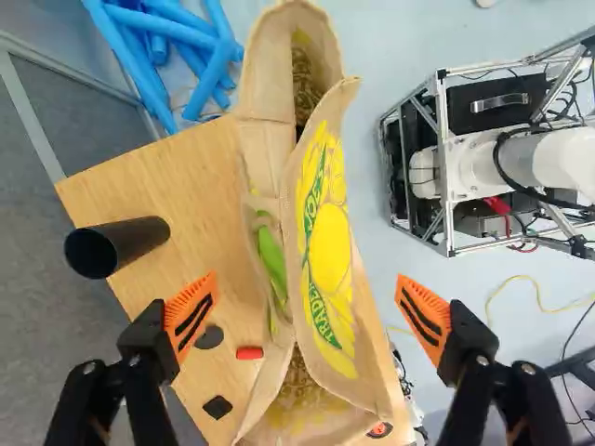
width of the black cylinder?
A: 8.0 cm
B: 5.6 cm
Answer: A: 8.0 cm
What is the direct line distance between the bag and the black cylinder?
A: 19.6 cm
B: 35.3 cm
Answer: B: 35.3 cm
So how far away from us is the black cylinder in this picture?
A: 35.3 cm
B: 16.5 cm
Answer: A: 35.3 cm
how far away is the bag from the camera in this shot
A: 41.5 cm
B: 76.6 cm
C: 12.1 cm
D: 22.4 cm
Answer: A: 41.5 cm
